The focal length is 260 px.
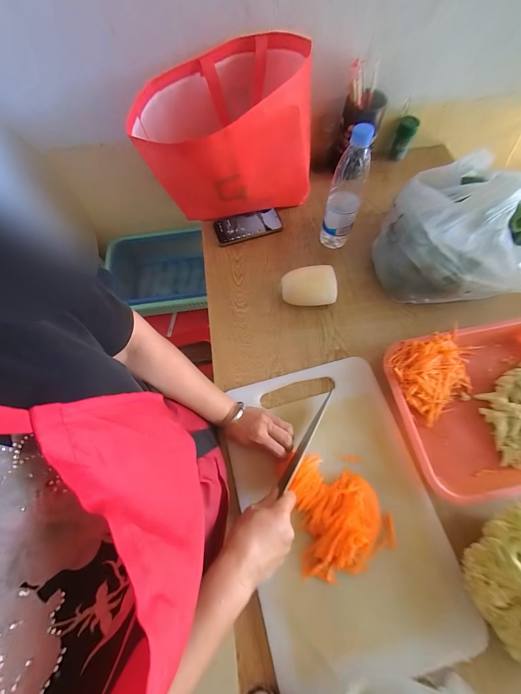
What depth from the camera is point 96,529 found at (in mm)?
154

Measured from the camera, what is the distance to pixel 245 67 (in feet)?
1.898

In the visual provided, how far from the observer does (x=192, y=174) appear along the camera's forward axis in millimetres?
525

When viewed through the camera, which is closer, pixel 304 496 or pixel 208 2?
pixel 304 496

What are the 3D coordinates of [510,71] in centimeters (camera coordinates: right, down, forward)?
(63.8, -70.5, 66.7)

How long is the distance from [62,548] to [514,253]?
1.830 ft

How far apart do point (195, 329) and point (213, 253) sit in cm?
36.4

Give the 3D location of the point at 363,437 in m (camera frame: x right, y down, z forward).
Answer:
(0.180, 0.159, 0.457)

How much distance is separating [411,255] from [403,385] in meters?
0.244

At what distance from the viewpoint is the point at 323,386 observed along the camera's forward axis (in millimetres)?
500

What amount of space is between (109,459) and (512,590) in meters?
0.496

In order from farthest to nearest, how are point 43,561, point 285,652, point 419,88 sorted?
point 419,88, point 285,652, point 43,561

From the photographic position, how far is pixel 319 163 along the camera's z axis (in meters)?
0.739

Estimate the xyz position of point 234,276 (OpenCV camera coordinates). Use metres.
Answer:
(-0.060, -0.163, 0.600)

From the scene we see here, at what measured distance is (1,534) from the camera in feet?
0.415

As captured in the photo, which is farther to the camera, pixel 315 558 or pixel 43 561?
pixel 315 558

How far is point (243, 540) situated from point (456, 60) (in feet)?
3.636

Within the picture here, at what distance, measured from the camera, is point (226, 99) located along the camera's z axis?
0.622m

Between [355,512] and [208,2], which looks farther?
[208,2]

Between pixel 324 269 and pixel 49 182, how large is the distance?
1.159 meters

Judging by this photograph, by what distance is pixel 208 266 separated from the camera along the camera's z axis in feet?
1.979

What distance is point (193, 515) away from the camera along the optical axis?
193mm

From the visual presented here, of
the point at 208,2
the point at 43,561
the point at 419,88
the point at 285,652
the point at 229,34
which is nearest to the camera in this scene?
the point at 43,561
